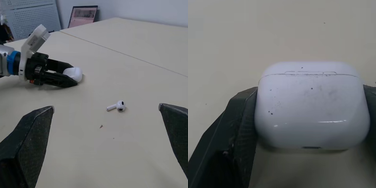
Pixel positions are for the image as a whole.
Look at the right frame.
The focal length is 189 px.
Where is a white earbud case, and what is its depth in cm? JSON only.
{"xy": [311, 103], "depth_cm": 7.7}
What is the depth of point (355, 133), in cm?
7.4
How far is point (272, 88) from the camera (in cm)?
8.2
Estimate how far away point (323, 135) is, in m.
0.074
